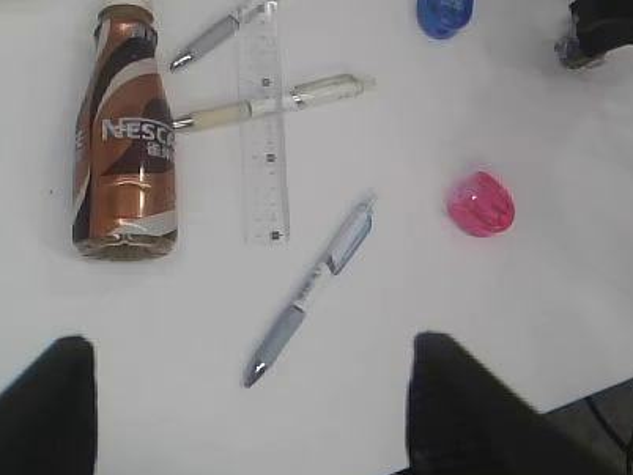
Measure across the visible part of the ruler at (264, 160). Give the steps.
Physical size ≈ 16.0 cm
Opposite edges: (257, 7), (268, 244)
Apparent size = √((268 - 257)² + (244 - 7)²) = 237 px
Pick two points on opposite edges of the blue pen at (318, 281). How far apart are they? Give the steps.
Physical size ≈ 14.7 cm
Opposite edges: (246, 386), (375, 200)
Apparent size = √((375 - 246)² + (386 - 200)²) = 226 px
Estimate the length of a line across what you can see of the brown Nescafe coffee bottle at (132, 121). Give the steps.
Physical size ≈ 5.2 cm
Opposite edges: (77, 121), (172, 121)
Apparent size = 172 - 77 = 95 px
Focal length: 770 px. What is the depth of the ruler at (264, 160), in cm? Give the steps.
Depth = focal length · physical size / apparent size = 770 · 16.0 / 237 = 52.0 cm
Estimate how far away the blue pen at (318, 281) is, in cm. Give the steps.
Depth = focal length · physical size / apparent size = 770 · 14.7 / 226 = 50.1 cm
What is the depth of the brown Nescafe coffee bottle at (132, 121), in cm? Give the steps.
Depth = focal length · physical size / apparent size = 770 · 5.2 / 95 = 42.1 cm
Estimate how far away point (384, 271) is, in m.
0.494
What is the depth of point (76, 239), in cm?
41.5
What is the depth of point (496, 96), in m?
0.551
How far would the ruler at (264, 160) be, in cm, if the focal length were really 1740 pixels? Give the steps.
Depth = focal length · physical size / apparent size = 1740 · 16.0 / 237 = 117.5 cm
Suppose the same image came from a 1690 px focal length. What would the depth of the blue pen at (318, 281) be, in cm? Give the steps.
Depth = focal length · physical size / apparent size = 1690 · 14.7 / 226 = 109.9 cm
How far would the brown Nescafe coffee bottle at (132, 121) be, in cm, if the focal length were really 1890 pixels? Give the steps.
Depth = focal length · physical size / apparent size = 1890 · 5.2 / 95 = 103.5 cm
